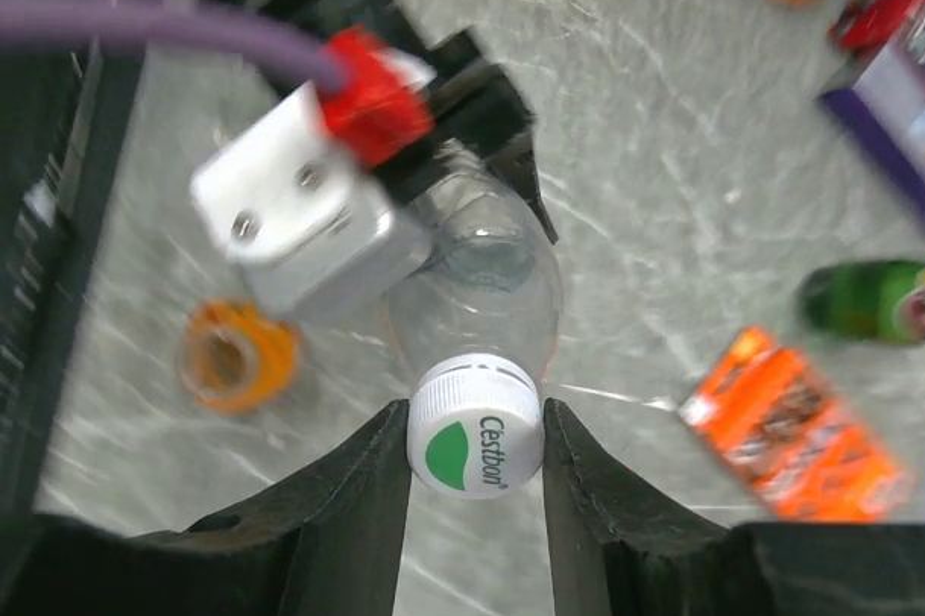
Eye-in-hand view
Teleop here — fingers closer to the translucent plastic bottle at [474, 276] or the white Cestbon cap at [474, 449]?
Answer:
The white Cestbon cap
